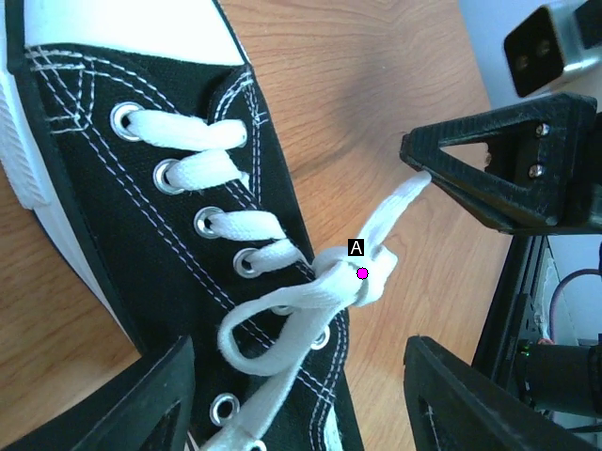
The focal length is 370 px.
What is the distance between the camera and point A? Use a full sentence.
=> The picture puts point A at a depth of 11.6 cm.
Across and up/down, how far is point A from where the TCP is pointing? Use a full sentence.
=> In its own frame, the gripper should go toward point A by 2.0 cm to the right and 0.9 cm up.
